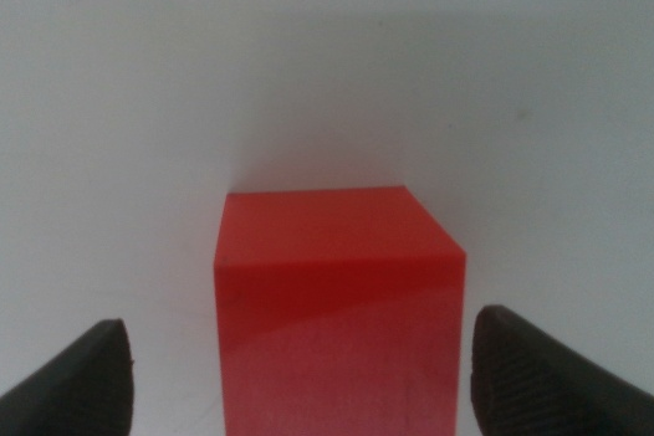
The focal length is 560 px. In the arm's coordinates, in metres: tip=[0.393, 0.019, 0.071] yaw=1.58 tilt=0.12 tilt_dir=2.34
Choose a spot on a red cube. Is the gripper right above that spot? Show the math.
Red cube: pixel (340, 307)
Going straight down, the gripper lands at: (306, 359)
Offset right in the picture ≈ 0.007 m
Offset up in the picture ≈ 0.012 m
Picture right, in the arm's axes = (cos(yaw), sin(yaw)) = (cos(1.58), sin(1.58)) = (-0.009, 1.000)
Picture up, in the arm's axes = (-sin(yaw), cos(yaw)) = (-1.000, -0.009)
Move = offset right × picture right + offset up × picture up = 0.007 × (-0.009, 1.000) + 0.012 × (-1.000, -0.009) = (-0.012, 0.007) m
New position = tip + move = (0.393, 0.019) + (-0.012, 0.007) = (0.381, 0.026) m
Distance to move = √((-0.012)² + 0.007²) = 0.014 m
Lined up (within 0.02 m)? 0.014 < 0.02, so yes
